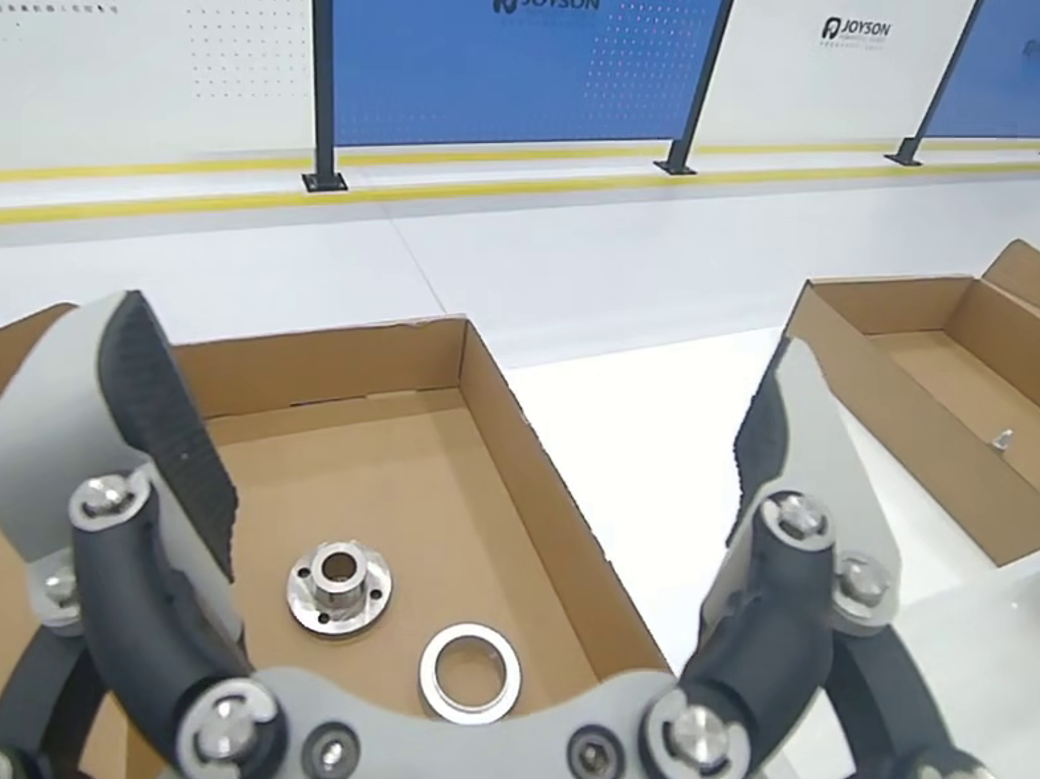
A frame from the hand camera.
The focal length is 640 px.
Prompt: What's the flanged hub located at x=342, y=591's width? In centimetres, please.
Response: About 5.8 centimetres, judging by the image.

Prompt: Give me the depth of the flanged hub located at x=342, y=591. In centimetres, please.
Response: Roughly 33.2 centimetres.

